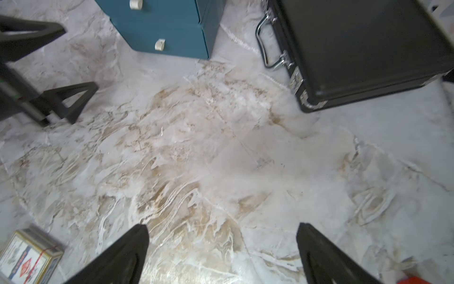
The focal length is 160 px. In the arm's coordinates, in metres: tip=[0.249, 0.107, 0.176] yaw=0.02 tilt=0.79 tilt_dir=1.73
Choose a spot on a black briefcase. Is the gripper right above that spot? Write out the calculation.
Black briefcase: pixel (360, 50)
Going straight down, the gripper lands at: (239, 210)
Offset right in the image ≈ 0.185 m
Offset up in the image ≈ 0.209 m
Image right, in the arm's axes = (cos(yaw), sin(yaw)) = (cos(0.02), sin(0.02)) = (1.000, 0.020)
Image up, in the arm's axes = (-sin(yaw), cos(yaw)) = (-0.020, 1.000)
Move = offset right × image right + offset up × image up = 0.185 × (1.000, 0.020) + 0.209 × (-0.020, 1.000) = (0.181, 0.213) m
Goal = tip + move = (0.249, 0.107) + (0.181, 0.213) = (0.430, 0.320) m
Length of the move = √(0.181² + 0.213²) = 0.280 m
Lined up (within 0.02 m)? 0.280 ≥ 0.02, so no
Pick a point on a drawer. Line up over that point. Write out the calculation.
Drawer: pixel (183, 11)
Going straight down, the gripper lands at: (239, 210)
Offset right in the image ≈ -0.073 m
Offset up in the image ≈ 0.272 m
Image right, in the arm's axes = (cos(yaw), sin(yaw)) = (cos(0.02), sin(0.02)) = (1.000, 0.020)
Image up, in the arm's axes = (-sin(yaw), cos(yaw)) = (-0.020, 1.000)
Move = offset right × image right + offset up × image up = -0.073 × (1.000, 0.020) + 0.272 × (-0.020, 1.000) = (-0.078, 0.271) m
Goal = tip + move = (0.249, 0.107) + (-0.078, 0.271) = (0.171, 0.378) m
Length of the move = √((-0.078)² + 0.271²) = 0.282 m
Lined up before moving (within 0.02 m)? 0.282 ≥ 0.02, so no
